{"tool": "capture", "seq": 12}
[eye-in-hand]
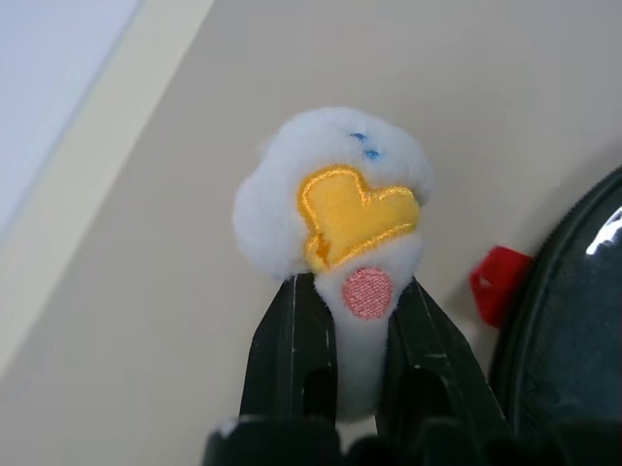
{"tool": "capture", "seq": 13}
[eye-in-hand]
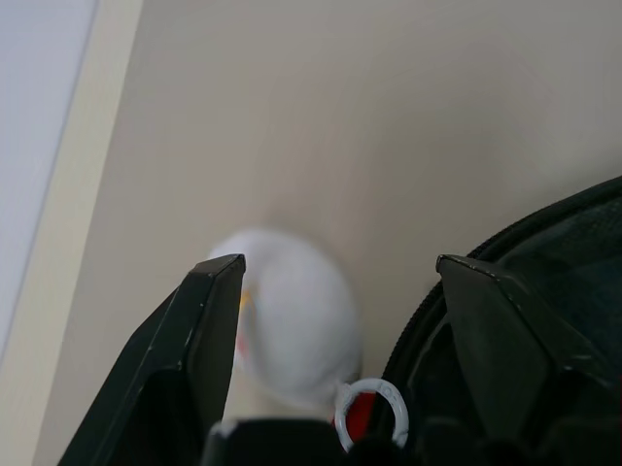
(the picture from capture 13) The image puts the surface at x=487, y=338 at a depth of 3.0 inches.
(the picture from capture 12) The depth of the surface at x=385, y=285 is 2.8 inches.
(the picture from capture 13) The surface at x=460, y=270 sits 3.7 inches from the camera.
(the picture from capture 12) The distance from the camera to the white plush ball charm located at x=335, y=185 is 3.0 inches.
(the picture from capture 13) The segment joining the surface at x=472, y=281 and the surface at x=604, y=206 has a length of 1.7 inches.
